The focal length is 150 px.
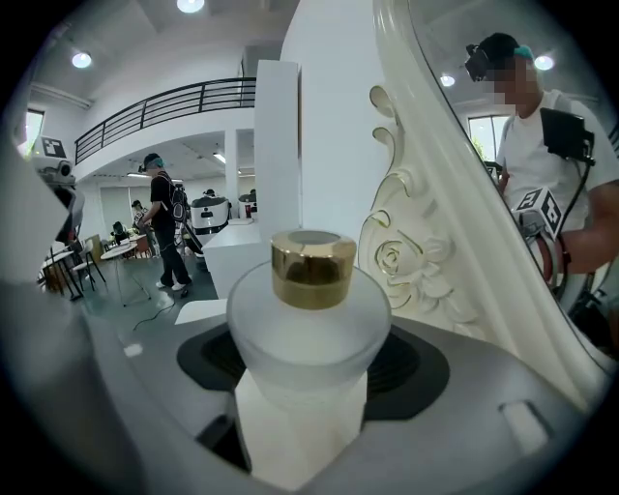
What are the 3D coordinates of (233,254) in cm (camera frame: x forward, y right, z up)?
(87.9, -48.9, -5.9)

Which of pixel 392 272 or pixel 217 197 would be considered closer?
pixel 392 272

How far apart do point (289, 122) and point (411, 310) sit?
1.05 metres

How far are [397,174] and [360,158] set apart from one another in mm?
138

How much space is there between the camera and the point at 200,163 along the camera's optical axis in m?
3.77

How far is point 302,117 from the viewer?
711mm

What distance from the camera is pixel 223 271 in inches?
35.13

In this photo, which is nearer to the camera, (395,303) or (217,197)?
(395,303)

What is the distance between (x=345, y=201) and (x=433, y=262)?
0.25 metres

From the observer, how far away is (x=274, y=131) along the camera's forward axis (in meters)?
0.74

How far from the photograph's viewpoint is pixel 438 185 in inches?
4.15

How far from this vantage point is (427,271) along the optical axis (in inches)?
5.53

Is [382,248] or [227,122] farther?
[227,122]

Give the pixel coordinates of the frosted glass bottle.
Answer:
(310, 333)

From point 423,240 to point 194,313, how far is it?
19.73 inches

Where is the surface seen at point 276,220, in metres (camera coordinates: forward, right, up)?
(0.900, -0.211, 0.155)

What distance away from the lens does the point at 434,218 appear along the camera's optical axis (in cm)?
12.6

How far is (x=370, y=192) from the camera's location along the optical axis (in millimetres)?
243
